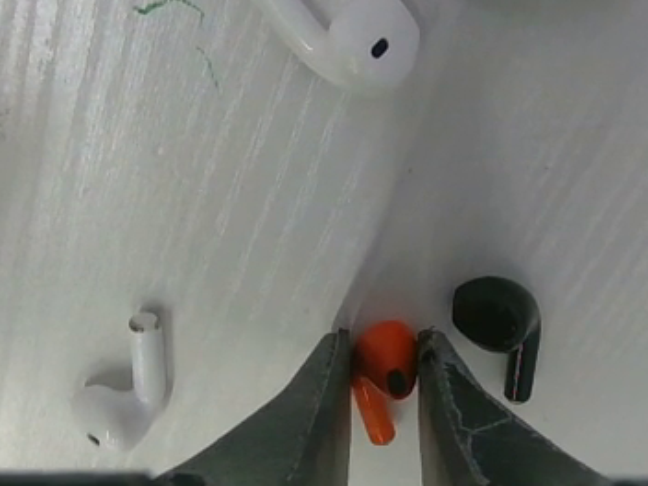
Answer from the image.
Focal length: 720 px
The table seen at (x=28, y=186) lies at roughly 13.6 cm from the camera.
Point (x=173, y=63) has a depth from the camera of 12.6 cm.
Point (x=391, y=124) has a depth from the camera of 12.9 cm.
